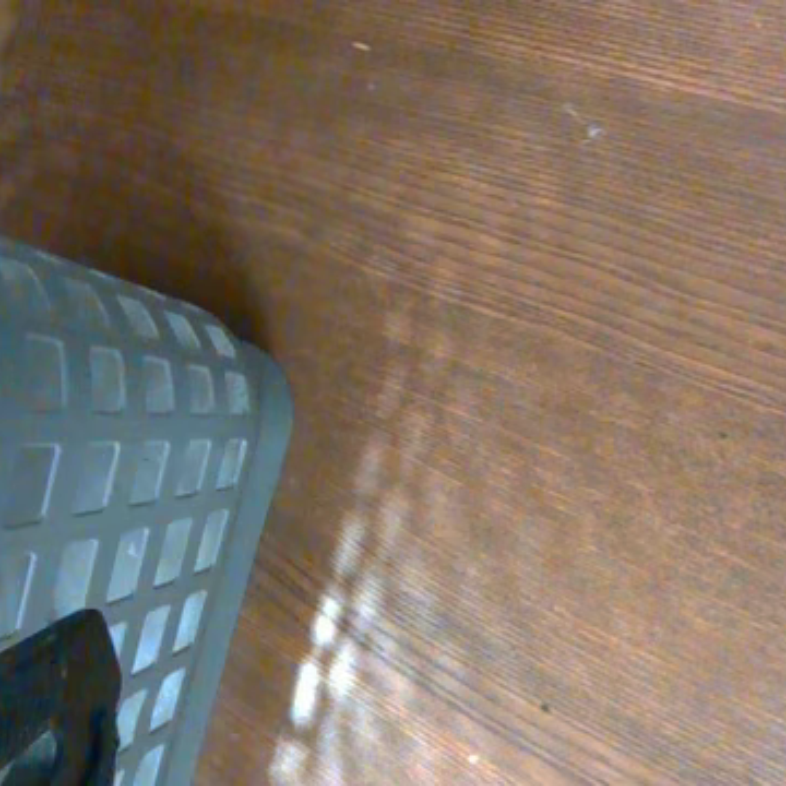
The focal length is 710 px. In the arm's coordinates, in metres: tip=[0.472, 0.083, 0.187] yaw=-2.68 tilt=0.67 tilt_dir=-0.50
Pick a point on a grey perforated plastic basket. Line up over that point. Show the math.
Grey perforated plastic basket: at (29, 415)
Going straight down, the gripper lands at: (675, 523)
Error right in the image ≈ -0.153 m
Error up in the image ≈ 0.035 m
Image right, in the arm's axes = (cos(yaw), sin(yaw)) = (cos(-2.68), sin(-2.68)) = (-0.895, -0.445)
Image up, in the arm's axes = (-sin(yaw), cos(yaw)) = (0.445, -0.895)
Move = error right × image right + error up × image up = -0.153 × (-0.895, -0.445) + 0.035 × (0.445, -0.895) = (0.153, 0.037) m
New position = tip + move = (0.472, 0.083) + (0.153, 0.037) = (0.625, 0.120) m
Length of the move = √(0.153² + 0.037²) = 0.157 m
Lined up before moving (within 0.02 m)? 0.157 ≥ 0.02, so no
